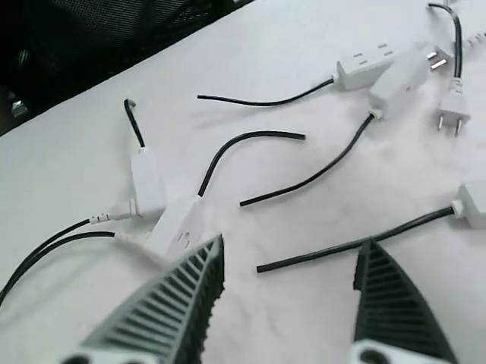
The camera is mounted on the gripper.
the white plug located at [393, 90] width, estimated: 3 centimetres.
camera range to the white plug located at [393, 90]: 25 centimetres.
